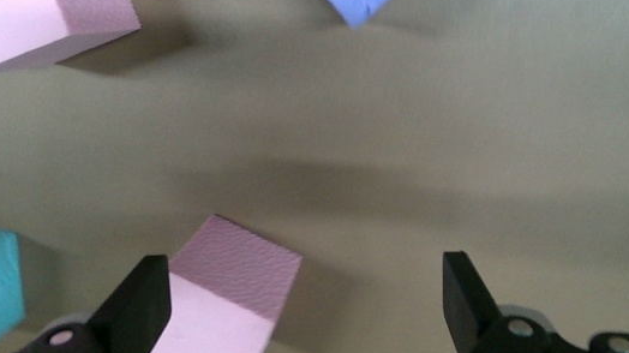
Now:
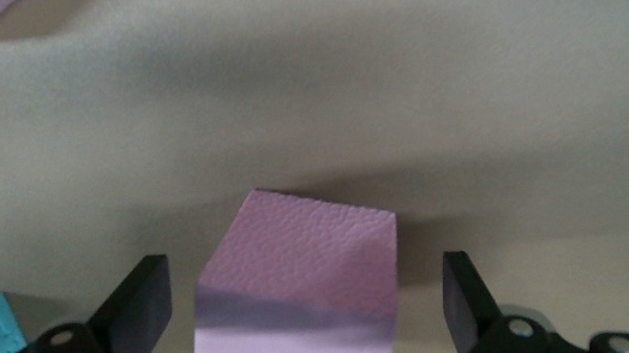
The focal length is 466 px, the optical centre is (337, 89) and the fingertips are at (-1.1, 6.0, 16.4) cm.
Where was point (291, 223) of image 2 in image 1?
[231, 245]
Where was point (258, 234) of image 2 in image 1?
[209, 247]
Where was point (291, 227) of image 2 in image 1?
[230, 248]
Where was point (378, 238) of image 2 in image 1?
[284, 271]
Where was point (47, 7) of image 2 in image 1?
[114, 58]
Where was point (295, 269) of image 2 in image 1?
[225, 276]
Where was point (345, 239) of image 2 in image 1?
[262, 265]
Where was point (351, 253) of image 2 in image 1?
[263, 276]
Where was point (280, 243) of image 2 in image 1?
[221, 256]
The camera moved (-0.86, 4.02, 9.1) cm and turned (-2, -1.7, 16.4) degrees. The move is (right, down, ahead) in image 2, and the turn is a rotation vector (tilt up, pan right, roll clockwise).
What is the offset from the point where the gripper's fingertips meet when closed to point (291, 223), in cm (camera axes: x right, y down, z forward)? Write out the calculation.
Match in image 1: (231, 245)
Lens distortion: small
Without the rotation = (231, 245) rotated by (2, 1.7, -16.4) degrees = (292, 248)
Disparity in y = 248 - 223 = 25 px
Pixels from centre = 248 - 89 = 159 px
Depth = (focal length × move down - pixels from centre × move ahead) / disparity = (466 × 4.02 - 159 × 9.1) / 25 = (1873.32 - 1446.9) / 25 = 426.42 / 25 = 17.1 cm
Right of the camera = (x - centre x) × depth / focal length = (291 - 337) × 17.1 / 466 = -1.7 cm
Down from the camera = (y - centre y) × depth / focal length = (223 - 89) × 17.1 / 466 = 4.9 cm
Offset = (right, down, depth) - fingertips = (-1.7, 4.9, 17.1) - (-1.1, 6.0, 16.4) = (-0.6, -1.1, 0.7) cm
Between the fingers? maybe
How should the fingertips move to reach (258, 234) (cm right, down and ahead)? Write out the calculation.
Match in image 1: (209, 247)
Lens distortion: small
Without the rotation = (209, 247) rotated by (2, 1.7, -16.4) degrees = (271, 255)
Disparity in y = 255 - 234 = 21 px
Pixels from centre = 255 - 89 = 166 px
Depth = (focal length × move down - pixels from centre × move ahead) / disparity = (466 × 4.02 - 166 × 9.1) / 21 = (1873.32 - 1510.6) / 21 = 362.72 / 21 = 17.3 cm
Right of the camera = (x - centre x) × depth / focal length = (258 - 337) × 17.3 / 466 = -2.9 cm
Down from the camera = (y - centre y) × depth / focal length = (234 - 89) × 17.3 / 466 = 5.4 cm
Offset = (right, down, depth) - fingertips = (-2.9, 5.4, 17.3) - (-1.1, 6.0, 16.4) = (-1.8, -0.6, 0.9) cm
Between the fingers? maybe
